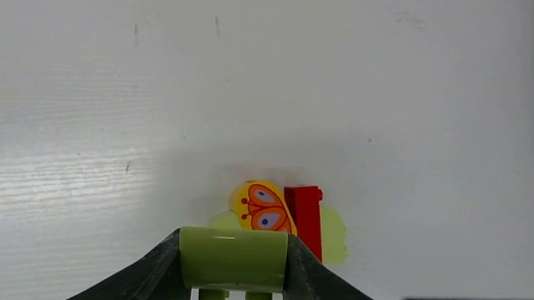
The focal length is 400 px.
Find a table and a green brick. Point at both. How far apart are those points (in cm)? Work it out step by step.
Table: at (78, 70), depth ≈ 30.3 cm
Green brick: at (233, 258), depth ≈ 13.2 cm
Difference across the image ≈ 17.1 cm
Depth difference = 30.3 − 13.2 = 17.1 cm
Straight-line distance = √(difference across the image² + depth difference²) = √(17.1² + 17.1²) = 24.2 cm
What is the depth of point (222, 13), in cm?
32.3
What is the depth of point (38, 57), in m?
0.297
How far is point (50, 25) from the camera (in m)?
0.298
